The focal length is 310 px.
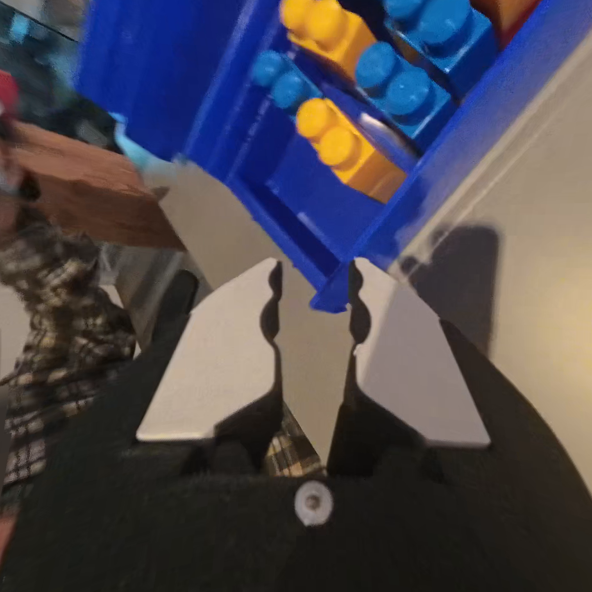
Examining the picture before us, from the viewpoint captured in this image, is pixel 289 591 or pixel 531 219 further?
pixel 531 219

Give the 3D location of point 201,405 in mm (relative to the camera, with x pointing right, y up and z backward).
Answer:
(-20, -23, -70)

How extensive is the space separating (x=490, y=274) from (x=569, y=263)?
4.8 centimetres

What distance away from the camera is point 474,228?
9.39 inches

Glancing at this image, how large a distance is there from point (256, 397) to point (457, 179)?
0.231 metres

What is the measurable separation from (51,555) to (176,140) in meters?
0.492

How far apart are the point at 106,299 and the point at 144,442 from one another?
0.592 metres

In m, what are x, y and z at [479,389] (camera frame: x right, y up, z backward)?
(0.042, -0.022, -0.070)

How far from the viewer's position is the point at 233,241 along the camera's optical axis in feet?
1.390

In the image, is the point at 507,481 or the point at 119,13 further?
the point at 119,13

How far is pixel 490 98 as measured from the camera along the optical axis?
15.8cm

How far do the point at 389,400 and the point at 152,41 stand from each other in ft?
1.514

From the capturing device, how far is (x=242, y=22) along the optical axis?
0.838ft

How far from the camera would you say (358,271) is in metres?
0.115

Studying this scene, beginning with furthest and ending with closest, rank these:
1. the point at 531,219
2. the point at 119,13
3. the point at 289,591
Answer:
the point at 119,13, the point at 531,219, the point at 289,591

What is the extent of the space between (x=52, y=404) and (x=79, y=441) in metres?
0.502

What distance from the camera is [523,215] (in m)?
0.218

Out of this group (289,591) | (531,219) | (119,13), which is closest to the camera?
(289,591)

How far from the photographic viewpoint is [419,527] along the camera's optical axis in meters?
0.047

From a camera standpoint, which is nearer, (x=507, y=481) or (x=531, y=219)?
(x=507, y=481)

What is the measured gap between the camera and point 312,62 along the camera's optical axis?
0.966 ft

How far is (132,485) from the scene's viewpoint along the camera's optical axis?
58 mm

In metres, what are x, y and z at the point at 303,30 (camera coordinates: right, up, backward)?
(0.006, 0.202, -0.232)
